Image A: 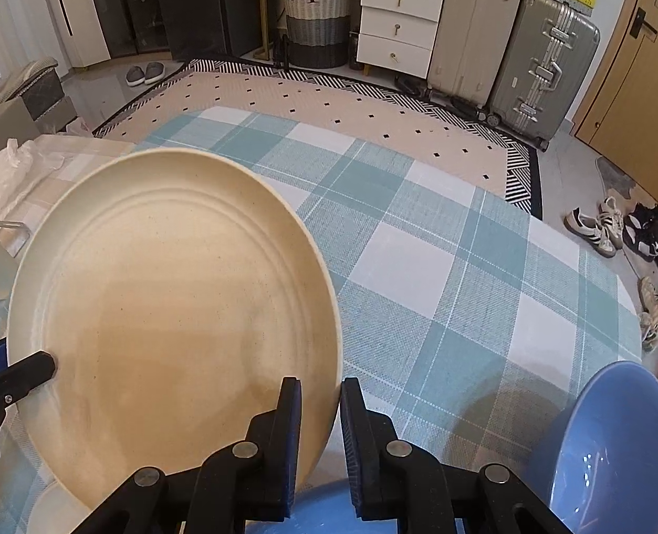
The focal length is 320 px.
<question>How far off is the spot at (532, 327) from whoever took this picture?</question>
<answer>24.1 cm</answer>
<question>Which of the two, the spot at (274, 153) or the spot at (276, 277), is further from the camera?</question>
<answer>the spot at (274, 153)</answer>
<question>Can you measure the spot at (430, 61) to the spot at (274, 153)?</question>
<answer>131.8 cm</answer>
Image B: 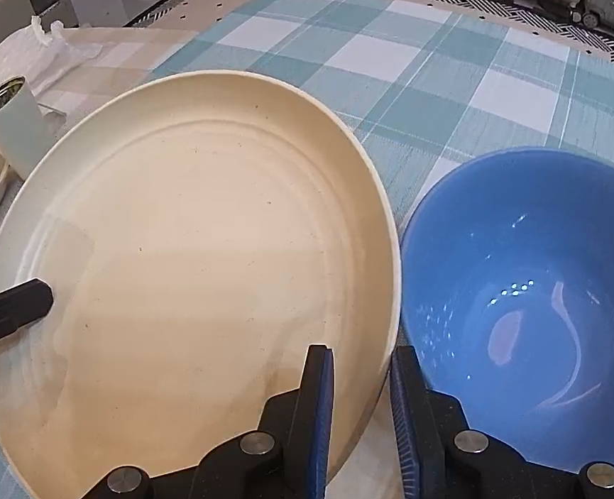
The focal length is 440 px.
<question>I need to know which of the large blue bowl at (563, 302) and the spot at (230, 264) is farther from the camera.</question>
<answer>the large blue bowl at (563, 302)</answer>
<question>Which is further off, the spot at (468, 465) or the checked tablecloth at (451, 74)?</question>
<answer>the checked tablecloth at (451, 74)</answer>
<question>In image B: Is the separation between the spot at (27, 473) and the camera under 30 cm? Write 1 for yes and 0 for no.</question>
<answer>1</answer>
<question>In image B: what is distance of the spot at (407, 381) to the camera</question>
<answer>9.7 cm</answer>
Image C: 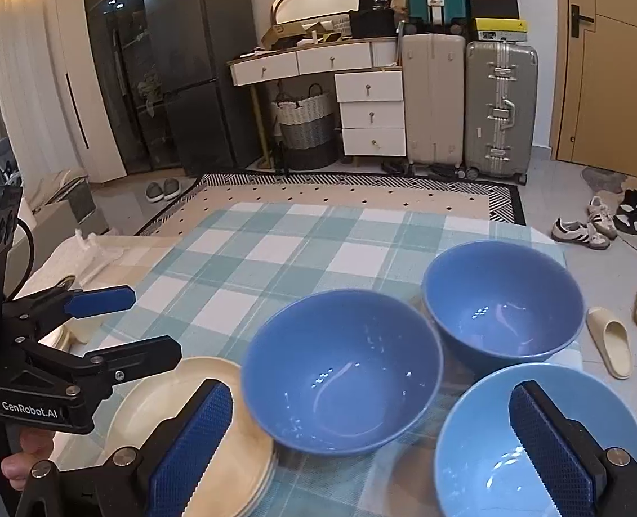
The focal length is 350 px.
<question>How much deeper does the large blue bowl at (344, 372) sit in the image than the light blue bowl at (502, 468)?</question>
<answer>11.6 cm</answer>
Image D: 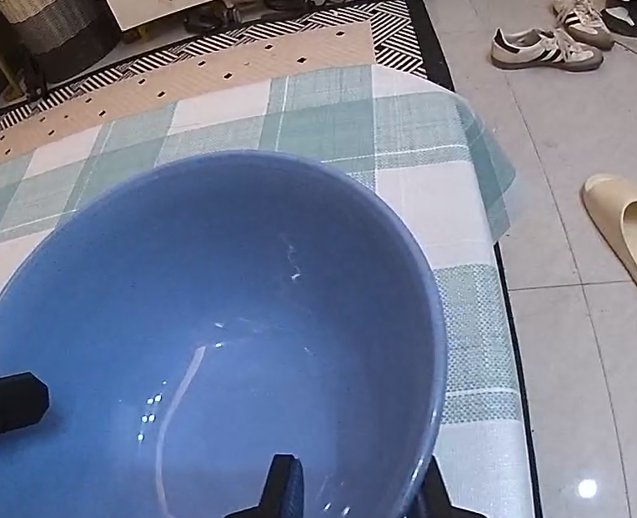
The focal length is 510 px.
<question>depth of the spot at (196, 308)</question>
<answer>20.0 cm</answer>
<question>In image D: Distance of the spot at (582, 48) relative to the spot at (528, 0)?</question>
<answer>37.6 cm</answer>
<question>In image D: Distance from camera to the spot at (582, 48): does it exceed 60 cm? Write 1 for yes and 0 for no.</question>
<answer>1</answer>
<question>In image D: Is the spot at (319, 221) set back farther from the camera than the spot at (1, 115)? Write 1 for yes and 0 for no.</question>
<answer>0</answer>
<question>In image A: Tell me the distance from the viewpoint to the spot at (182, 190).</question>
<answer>14.7 cm</answer>
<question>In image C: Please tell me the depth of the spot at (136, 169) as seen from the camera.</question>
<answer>280.1 cm</answer>
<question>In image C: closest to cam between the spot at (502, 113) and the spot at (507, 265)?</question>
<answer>the spot at (507, 265)</answer>
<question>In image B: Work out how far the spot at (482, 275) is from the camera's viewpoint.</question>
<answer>22.5 cm</answer>
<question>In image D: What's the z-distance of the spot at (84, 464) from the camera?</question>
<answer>16.3 cm</answer>
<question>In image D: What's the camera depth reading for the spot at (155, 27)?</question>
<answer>163.4 cm</answer>
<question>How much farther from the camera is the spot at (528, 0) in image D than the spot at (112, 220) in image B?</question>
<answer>110.4 cm</answer>
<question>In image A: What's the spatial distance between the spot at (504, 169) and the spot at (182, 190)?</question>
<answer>128.2 cm</answer>
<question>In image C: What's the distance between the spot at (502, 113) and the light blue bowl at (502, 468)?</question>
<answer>163.5 cm</answer>
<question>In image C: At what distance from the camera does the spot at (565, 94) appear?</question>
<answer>154.9 cm</answer>
